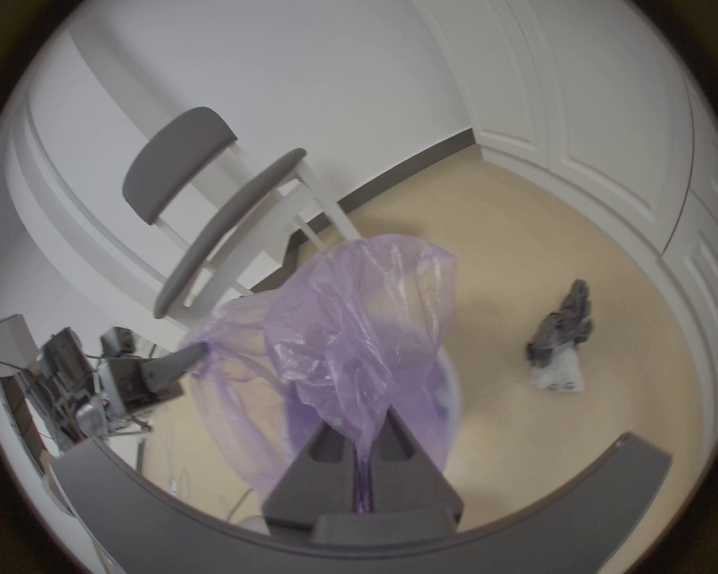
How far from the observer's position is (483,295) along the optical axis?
0.412 metres

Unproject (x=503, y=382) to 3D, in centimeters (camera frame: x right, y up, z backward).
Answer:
(27.6, -17.9, -29.2)

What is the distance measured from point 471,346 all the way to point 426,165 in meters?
0.936

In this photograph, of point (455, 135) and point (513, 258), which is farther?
point (455, 135)

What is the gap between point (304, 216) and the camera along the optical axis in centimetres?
101.0

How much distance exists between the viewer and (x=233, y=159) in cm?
72.4

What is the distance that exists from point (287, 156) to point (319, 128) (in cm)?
66.8

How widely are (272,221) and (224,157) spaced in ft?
2.700

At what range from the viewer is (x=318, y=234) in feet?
3.518

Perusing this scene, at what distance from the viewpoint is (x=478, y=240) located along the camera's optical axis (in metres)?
0.499

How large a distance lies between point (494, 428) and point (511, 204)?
0.623m

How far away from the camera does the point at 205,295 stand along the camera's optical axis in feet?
0.906

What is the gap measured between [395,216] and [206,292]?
28.27 inches

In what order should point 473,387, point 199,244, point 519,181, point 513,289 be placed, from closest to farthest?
point 199,244
point 473,387
point 513,289
point 519,181

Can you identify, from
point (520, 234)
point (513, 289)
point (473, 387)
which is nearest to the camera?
point (473, 387)

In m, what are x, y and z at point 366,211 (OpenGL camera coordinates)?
(0.038, 0.384, -0.940)

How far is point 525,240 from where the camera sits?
16.24 inches

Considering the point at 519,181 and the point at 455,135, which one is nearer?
the point at 519,181

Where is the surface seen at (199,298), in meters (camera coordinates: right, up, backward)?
(-0.274, -0.018, -0.276)

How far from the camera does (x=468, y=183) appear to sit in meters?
0.658

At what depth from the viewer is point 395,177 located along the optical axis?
92.5 cm

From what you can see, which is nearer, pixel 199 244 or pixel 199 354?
pixel 199 354

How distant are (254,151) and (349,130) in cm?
45.6
